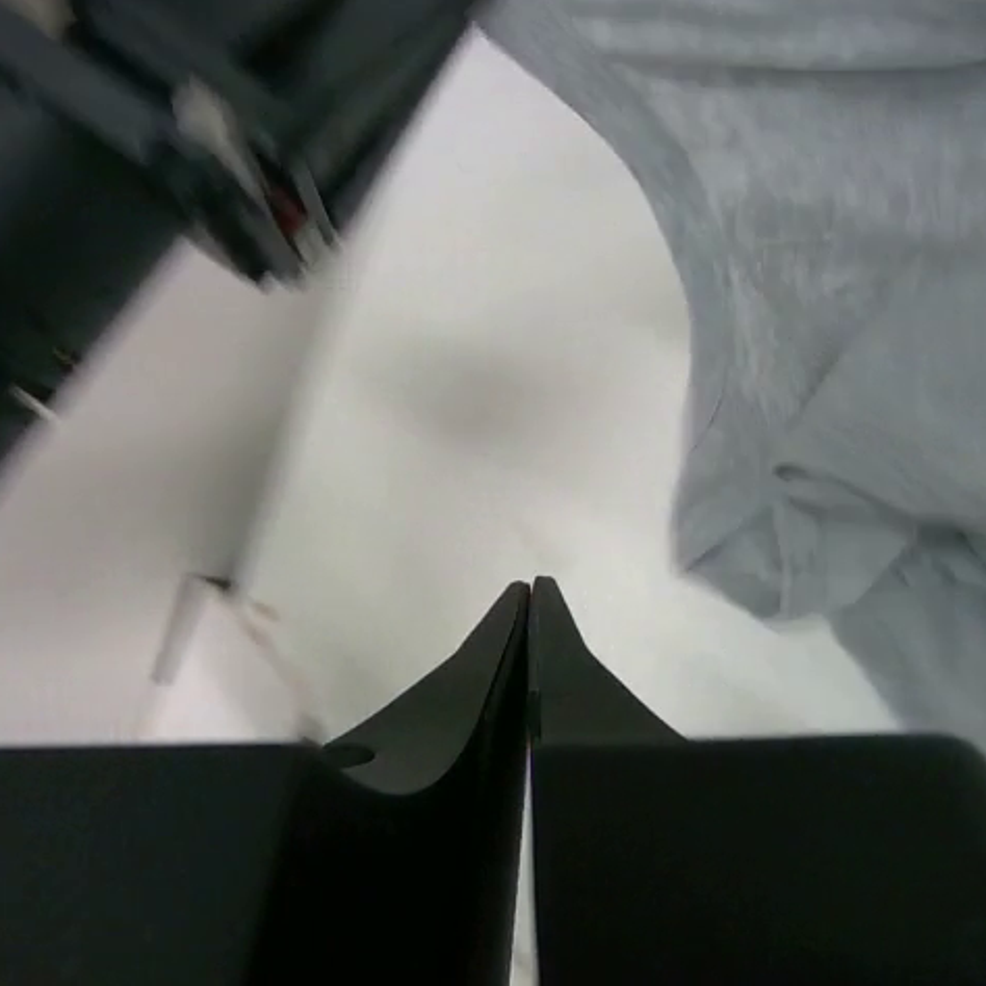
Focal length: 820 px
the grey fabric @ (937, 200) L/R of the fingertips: right
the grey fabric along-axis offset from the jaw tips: 0.19 meters
